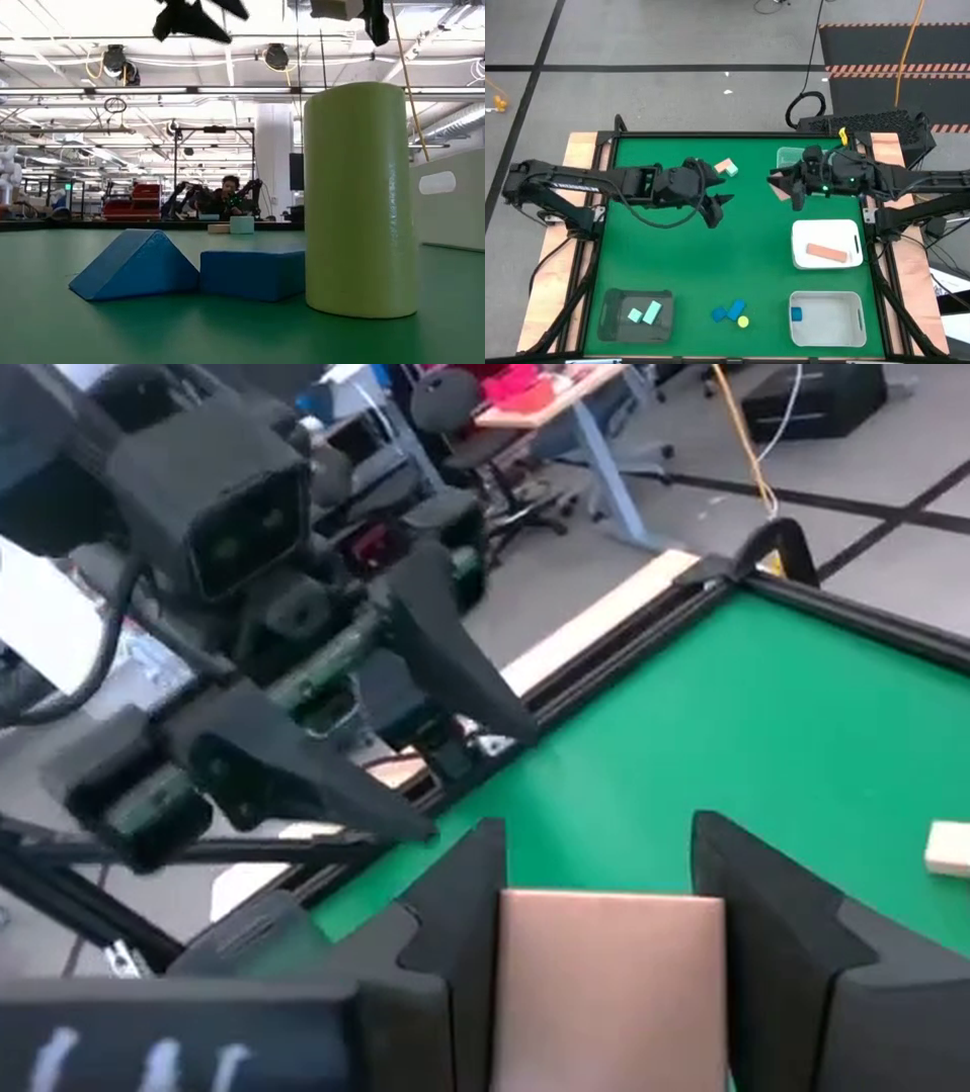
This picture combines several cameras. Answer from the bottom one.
Looking at the point at (x=441, y=673) and the salmon pink block at pixel (x=613, y=957), what sits nearer the lens is the salmon pink block at pixel (x=613, y=957).
In the real scene, the point at (x=665, y=832) and the salmon pink block at pixel (x=613, y=957) are separated by 0.45 metres, point to point.
Between the point at (x=381, y=821) and the point at (x=286, y=840), the one lying at greater depth is the point at (x=286, y=840).
The estimated distance from the point at (x=906, y=491) to the point at (x=876, y=465) is 0.26 metres.
Of the point at (x=876, y=465) and the point at (x=817, y=902), the shallower in depth is the point at (x=817, y=902).
Between the point at (x=665, y=832) and the point at (x=906, y=491), the greater distance from the camera belongs to the point at (x=906, y=491).
The point at (x=381, y=821) and the point at (x=817, y=902) are 0.14 metres apart.
